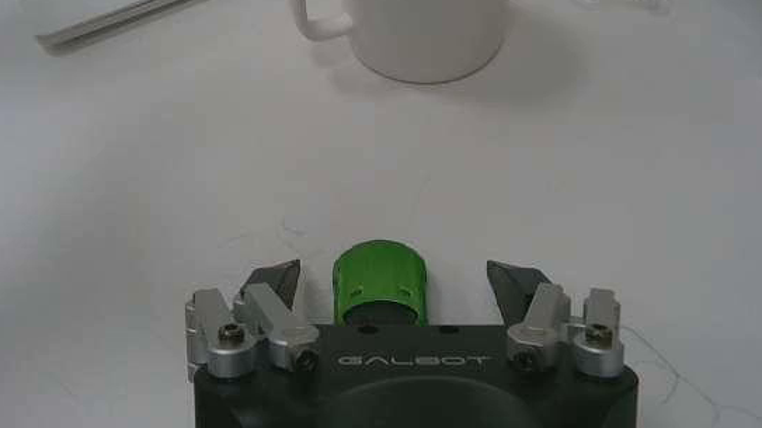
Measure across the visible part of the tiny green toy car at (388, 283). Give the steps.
True size: about 3.6 cm
Edge pixels: (333, 283), (427, 283)
Apparent size = 427 - 333 = 94 px
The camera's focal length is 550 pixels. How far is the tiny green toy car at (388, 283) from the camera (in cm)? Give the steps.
Distance = focal length * true size / apparent size = 550 * 3.6 / 94 = 21.1 cm
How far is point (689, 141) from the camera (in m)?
0.269
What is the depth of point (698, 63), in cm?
30.2
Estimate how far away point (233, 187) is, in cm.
26.2
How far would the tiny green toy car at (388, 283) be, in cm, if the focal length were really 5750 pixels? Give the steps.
Distance = focal length * true size / apparent size = 5750 * 3.6 / 94 = 220.2 cm
